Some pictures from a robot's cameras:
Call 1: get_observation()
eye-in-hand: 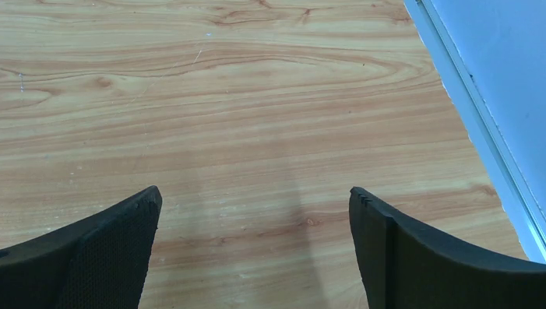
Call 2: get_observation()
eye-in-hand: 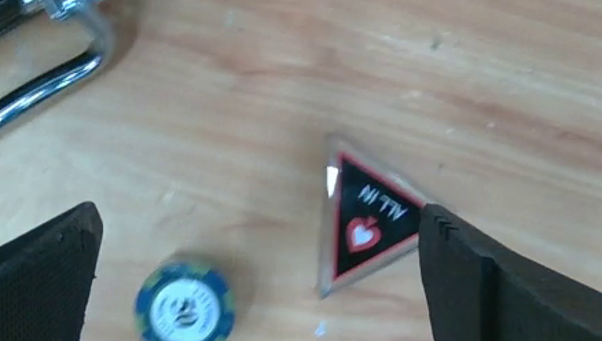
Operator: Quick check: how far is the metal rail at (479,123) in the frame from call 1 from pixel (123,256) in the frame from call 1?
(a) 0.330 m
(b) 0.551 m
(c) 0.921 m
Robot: a
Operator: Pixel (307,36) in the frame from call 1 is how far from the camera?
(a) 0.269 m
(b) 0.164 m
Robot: a
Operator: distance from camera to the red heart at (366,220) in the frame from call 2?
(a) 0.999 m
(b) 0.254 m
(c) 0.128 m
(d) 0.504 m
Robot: b
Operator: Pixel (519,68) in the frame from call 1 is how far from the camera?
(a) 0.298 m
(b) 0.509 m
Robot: a
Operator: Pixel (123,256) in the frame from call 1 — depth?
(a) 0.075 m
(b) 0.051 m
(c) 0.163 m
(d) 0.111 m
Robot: d
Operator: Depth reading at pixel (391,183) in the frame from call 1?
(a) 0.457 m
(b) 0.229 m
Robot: b
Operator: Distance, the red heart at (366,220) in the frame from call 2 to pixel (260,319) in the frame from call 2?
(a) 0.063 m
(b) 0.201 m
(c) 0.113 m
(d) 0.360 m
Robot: a
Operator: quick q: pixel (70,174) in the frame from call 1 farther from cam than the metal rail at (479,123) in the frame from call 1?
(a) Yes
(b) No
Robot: b
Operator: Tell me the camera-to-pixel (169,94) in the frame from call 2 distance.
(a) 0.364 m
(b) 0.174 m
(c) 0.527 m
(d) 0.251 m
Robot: d
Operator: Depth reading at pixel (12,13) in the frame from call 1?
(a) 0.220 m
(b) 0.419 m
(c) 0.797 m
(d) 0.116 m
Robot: a
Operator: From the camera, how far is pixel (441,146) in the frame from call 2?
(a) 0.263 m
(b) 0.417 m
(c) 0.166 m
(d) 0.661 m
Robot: a
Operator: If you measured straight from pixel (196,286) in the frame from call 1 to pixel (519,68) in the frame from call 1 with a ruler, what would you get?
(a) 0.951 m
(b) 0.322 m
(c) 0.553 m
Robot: b
